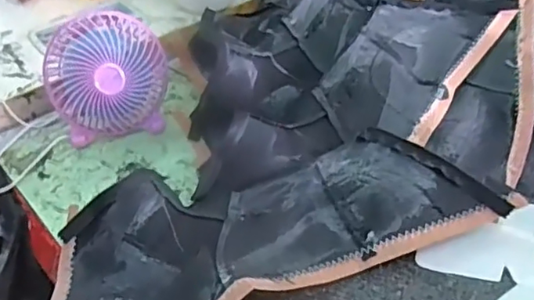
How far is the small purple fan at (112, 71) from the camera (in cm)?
65.2
